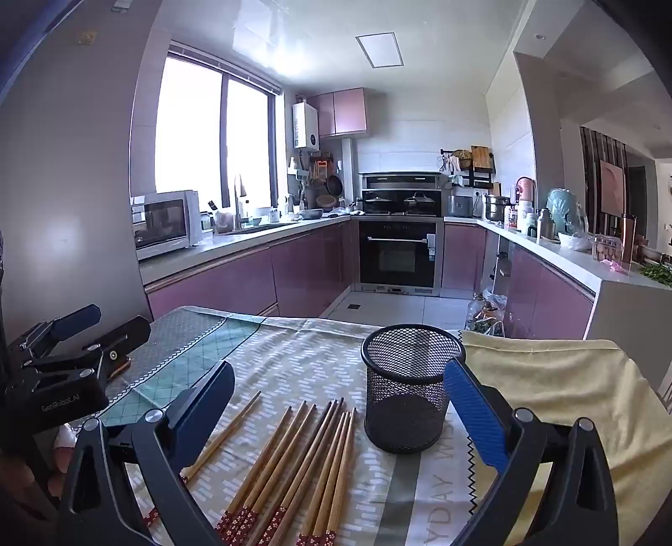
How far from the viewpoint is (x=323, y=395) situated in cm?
29.1

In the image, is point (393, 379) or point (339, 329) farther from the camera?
point (339, 329)

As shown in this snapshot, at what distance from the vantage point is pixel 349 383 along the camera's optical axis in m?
0.309

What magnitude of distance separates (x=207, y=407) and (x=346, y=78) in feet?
9.562

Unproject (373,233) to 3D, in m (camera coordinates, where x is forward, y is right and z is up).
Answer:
(2.449, 0.347, 0.557)

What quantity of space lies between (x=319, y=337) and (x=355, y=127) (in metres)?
2.724

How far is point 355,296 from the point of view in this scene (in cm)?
256.7

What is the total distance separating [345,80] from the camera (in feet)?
6.610

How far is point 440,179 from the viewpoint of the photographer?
2.479 m

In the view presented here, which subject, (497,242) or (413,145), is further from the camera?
(413,145)

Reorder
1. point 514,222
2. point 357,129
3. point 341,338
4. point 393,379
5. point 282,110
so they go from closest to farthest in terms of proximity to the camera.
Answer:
point 393,379 → point 341,338 → point 514,222 → point 282,110 → point 357,129

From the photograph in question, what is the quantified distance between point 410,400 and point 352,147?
3069 mm

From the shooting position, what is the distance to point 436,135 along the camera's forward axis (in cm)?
236.3

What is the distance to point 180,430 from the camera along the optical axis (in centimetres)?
5.7

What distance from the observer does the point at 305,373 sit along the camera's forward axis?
33.3 cm

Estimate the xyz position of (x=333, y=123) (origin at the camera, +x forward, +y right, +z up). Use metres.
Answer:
(2.448, -0.041, 1.866)

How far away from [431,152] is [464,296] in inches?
64.01

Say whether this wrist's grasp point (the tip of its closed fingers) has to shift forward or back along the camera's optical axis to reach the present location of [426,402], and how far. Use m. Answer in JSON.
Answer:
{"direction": "forward", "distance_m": 0.051}

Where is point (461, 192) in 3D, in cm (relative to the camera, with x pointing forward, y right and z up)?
(245.3, 136.5, 107.8)

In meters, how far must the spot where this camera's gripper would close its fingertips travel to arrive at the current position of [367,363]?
0.072

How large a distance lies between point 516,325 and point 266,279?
4.244 feet

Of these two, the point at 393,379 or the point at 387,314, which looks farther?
the point at 387,314

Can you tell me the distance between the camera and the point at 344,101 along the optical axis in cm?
231.5

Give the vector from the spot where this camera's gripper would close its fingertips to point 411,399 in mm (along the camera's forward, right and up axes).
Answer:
(50, 56, -47)

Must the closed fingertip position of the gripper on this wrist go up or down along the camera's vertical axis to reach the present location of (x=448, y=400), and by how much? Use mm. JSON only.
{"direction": "down", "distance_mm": 58}

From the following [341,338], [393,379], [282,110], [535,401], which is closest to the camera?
[393,379]

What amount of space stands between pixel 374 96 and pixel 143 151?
2.599 metres
